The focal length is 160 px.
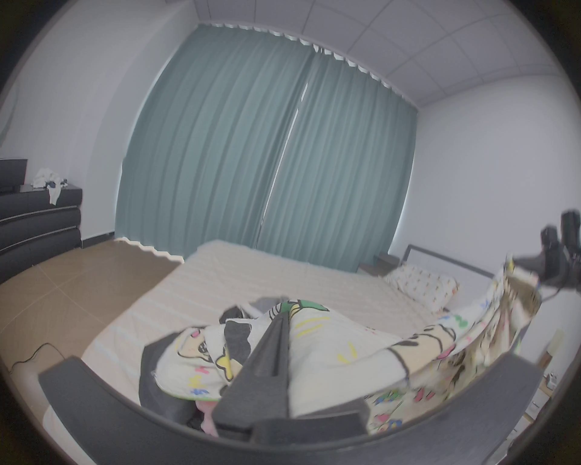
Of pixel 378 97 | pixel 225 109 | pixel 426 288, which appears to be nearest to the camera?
pixel 426 288

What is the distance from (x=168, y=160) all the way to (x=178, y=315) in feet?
5.01

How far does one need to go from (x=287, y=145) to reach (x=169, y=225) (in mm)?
1432

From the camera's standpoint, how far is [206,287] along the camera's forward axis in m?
0.58

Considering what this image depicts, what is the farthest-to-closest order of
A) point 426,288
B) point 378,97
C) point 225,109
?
point 378,97, point 225,109, point 426,288

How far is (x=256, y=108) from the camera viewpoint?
126.7 centimetres

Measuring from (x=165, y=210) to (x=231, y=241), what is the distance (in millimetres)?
756

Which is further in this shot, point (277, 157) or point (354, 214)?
point (354, 214)

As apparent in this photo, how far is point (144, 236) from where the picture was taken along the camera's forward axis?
1322mm

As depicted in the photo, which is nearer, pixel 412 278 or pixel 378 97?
pixel 412 278

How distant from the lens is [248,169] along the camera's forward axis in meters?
1.39

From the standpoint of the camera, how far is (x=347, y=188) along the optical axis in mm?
1602

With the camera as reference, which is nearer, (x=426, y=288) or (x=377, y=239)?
(x=426, y=288)

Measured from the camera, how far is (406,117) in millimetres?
1558

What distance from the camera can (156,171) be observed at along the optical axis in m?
1.21

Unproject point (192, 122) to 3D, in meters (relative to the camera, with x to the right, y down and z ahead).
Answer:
(-0.946, -1.072, 1.183)

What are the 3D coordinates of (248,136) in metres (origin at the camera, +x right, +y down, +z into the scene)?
(-0.385, -0.908, 1.320)

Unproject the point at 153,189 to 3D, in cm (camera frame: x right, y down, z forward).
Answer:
(-137.5, -43.1, 124.4)

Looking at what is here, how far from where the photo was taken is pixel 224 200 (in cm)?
140.1

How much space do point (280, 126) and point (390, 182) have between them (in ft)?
4.74

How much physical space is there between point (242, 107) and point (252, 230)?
4.031 ft

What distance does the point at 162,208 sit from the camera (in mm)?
1310

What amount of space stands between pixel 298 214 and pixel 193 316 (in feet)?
4.21
